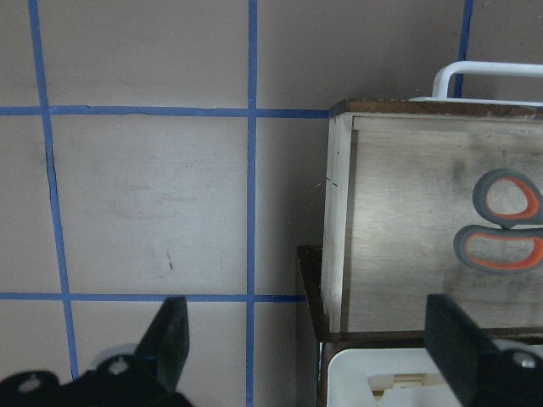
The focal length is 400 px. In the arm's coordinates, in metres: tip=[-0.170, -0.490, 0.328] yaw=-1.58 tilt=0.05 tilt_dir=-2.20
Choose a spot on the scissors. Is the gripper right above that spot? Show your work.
Scissors: at (501, 233)
Spot straight below the gripper: (283, 171)
Gap right in the picture ≈ 0.200 m
Gap up in the picture ≈ -0.044 m
Picture right, in the arm's axes = (cos(yaw), sin(yaw)) = (cos(-1.58), sin(-1.58)) = (-0.009, -1.000)
Picture up, in the arm's axes = (-sin(yaw), cos(yaw)) = (1.000, -0.009)
Move = gap right * picture right + gap up * picture up = 0.200 * (-0.009, -1.000) + (-0.044) * (1.000, -0.009) = (-0.046, -0.200) m
Goal = tip + move = (-0.170, -0.490) + (-0.046, -0.200) = (-0.216, -0.690) m
Length of the move = sqrt((-0.046)^2 + (-0.200)^2) = 0.205 m
Lined up (within 0.02 m)? 0.205 >= 0.02, so no
